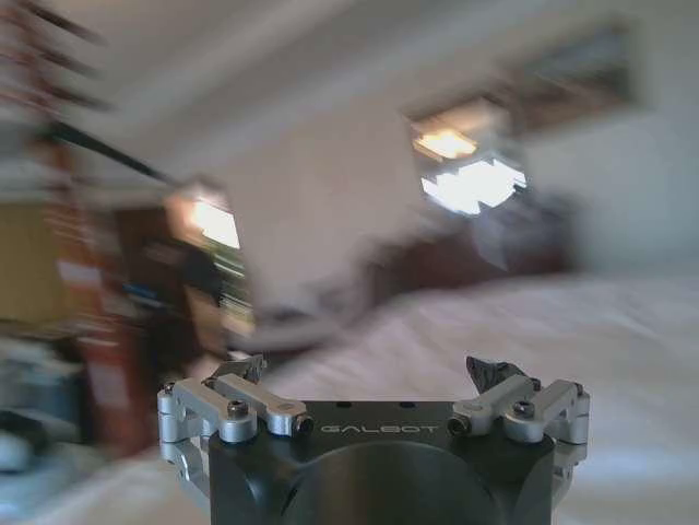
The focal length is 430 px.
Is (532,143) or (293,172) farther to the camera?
(293,172)

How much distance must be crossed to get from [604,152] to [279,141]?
2.75m

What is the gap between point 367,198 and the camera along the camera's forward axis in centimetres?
384.0

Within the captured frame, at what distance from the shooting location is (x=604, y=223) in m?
3.03

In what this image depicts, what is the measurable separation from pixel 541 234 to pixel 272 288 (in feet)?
8.79

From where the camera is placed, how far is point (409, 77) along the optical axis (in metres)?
3.50

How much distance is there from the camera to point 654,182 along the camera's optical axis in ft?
9.38

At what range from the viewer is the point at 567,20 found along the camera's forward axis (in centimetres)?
292.3

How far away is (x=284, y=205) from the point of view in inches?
166.97

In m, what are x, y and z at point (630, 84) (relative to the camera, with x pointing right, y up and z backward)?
(1.912, 1.207, -2.829)

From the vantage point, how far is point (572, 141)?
3032mm

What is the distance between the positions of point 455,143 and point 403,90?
2.113 ft

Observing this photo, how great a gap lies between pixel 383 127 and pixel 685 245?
7.749ft

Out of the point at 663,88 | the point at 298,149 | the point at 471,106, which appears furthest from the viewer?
the point at 298,149

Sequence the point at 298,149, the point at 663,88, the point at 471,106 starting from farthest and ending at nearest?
the point at 298,149, the point at 471,106, the point at 663,88

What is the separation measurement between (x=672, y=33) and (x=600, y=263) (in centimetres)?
152.6

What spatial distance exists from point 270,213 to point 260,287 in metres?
0.79

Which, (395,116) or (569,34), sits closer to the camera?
(569,34)

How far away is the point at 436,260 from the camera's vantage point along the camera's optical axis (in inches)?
125.45

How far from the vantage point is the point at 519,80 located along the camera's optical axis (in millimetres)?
3127

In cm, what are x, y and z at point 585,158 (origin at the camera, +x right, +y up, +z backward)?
(171.1, 76.1, -300.7)

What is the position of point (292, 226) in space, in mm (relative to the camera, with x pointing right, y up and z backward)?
(-520, 381, -4248)
